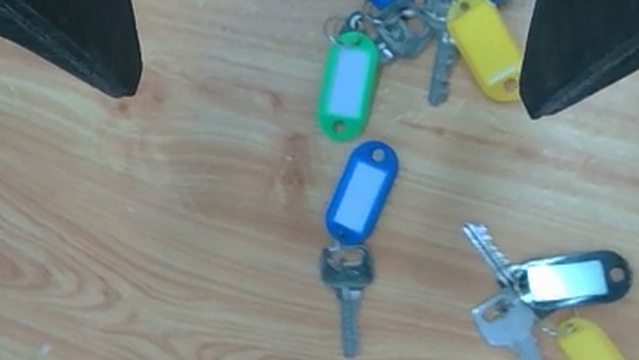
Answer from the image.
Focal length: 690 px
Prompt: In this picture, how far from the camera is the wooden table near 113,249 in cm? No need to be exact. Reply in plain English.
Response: By my estimate, the wooden table near 113,249 is 34cm from the camera.

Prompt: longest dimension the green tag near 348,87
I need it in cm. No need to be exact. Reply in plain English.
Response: At full length, the green tag near 348,87 measures close to 5cm.

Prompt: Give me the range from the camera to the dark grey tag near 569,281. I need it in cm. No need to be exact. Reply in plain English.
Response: From the viewpoint of this photo, the dark grey tag near 569,281 is 29cm away.

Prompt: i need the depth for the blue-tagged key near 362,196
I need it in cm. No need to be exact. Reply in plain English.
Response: The depth of the blue-tagged key near 362,196 is 31cm.

